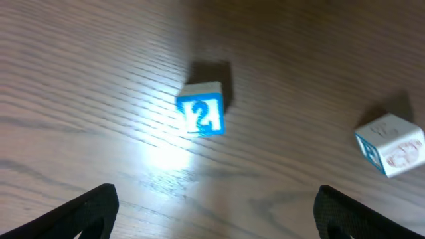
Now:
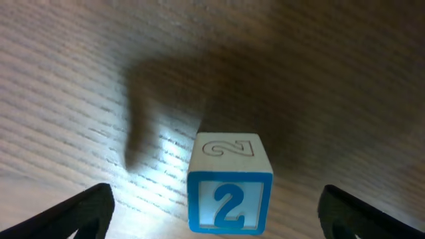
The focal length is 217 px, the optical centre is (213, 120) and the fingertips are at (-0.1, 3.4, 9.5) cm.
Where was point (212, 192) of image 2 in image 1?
[190, 108]
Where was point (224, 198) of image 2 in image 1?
[198, 111]
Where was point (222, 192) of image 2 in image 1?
[195, 107]
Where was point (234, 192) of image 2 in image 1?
[202, 106]
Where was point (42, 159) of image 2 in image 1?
[91, 116]
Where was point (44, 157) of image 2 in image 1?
[93, 115]
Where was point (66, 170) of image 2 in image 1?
[106, 122]
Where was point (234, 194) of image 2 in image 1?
[202, 108]
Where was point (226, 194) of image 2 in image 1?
[198, 109]
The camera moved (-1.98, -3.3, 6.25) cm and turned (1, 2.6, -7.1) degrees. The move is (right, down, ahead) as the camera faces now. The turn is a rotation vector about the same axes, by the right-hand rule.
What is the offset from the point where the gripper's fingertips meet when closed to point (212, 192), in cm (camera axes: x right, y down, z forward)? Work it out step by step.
In image 1: (190, 108)
Lens distortion: small
With the camera's turn undone = (190, 108) rotated by (-1, -2.6, 7.1) degrees = (181, 108)
Parallax in y = 108 - 192 = -84 px
Pixels from centre = 108 - 120 = -12 px
Depth = (focal length * move down - pixels from centre * move ahead) / parallax = (217 * (-3.3) - (-12) * 6.25) / (-84) = (-716.1 - (-75)) / (-84) = -641.1 / (-84) = 7.6 cm
Right of the camera = (x - centre x) * depth / focal length = (212 - 213) * 7.6 / 217 = 0.0 cm
Down from the camera = (y - centre y) * depth / focal length = (192 - 120) * 7.6 / 217 = 2.5 cm
From the fingertips = (right, down, depth) - fingertips = (0.0, 2.5, 7.6) - (-0.1, 3.4, 9.5) = (0.1, -0.9, -1.9) cm
Between the fingers? maybe
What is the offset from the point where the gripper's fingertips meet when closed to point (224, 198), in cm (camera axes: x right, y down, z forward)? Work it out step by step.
In image 1: (198, 111)
Lens distortion: small
With the camera's turn undone = (198, 111) rotated by (-1, -2.6, 7.1) degrees = (189, 112)
Parallax in y = 112 - 198 = -86 px
Pixels from centre = 112 - 120 = -8 px
Depth = (focal length * move down - pixels from centre * move ahead) / parallax = (217 * (-3.3) - (-8) * 6.25) / (-86) = (-716.1 - (-50)) / (-86) = -666.1 / (-86) = 7.7 cm
Right of the camera = (x - centre x) * depth / focal length = (224 - 213) * 7.7 / 217 = 0.4 cm
Down from the camera = (y - centre y) * depth / focal length = (198 - 120) * 7.7 / 217 = 2.8 cm
From the fingertips = (right, down, depth) - fingertips = (0.4, 2.8, 7.7) - (-0.1, 3.4, 9.5) = (0.5, -0.6, -1.8) cm
Between the fingers? maybe
